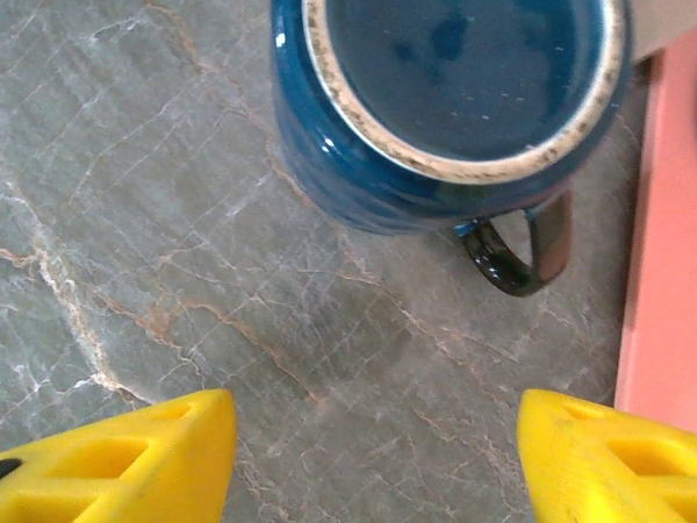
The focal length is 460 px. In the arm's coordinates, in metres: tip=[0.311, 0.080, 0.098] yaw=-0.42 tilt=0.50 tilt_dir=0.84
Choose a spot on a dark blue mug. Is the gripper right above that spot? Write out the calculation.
Dark blue mug: at (448, 83)
Where the gripper would land: (342, 335)
Gap right in the picture ~ 0.015 m
Gap up in the picture ~ 0.069 m
Picture right, in the arm's axes = (cos(yaw), sin(yaw)) = (cos(-0.42), sin(-0.42)) = (0.913, -0.408)
Picture up, in the arm's axes = (-sin(yaw), cos(yaw)) = (0.408, 0.913)
Move = gap right * picture right + gap up * picture up = 0.015 * (0.913, -0.408) + 0.069 * (0.408, 0.913) = (0.042, 0.057) m
Goal = tip + move = (0.311, 0.080) + (0.042, 0.057) = (0.353, 0.137) m
Distance to move = sqrt(0.042**2 + 0.057**2) = 0.071 m
Lined up (within 0.02 m)? 0.071 >= 0.02, so no
